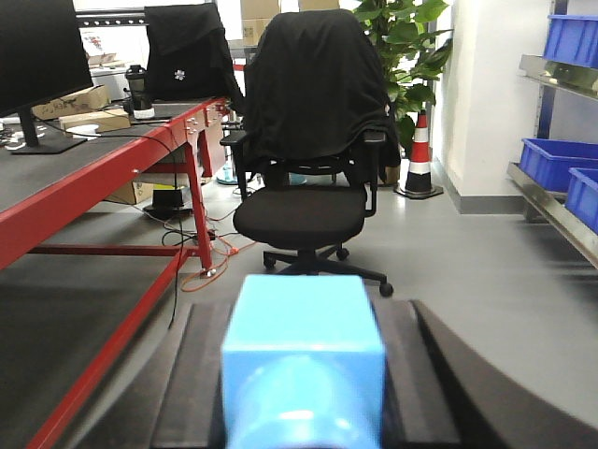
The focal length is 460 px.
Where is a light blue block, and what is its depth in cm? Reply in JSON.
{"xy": [304, 341], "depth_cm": 8.1}
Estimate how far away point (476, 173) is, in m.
2.498
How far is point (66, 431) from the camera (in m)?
1.383
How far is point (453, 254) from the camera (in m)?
2.196
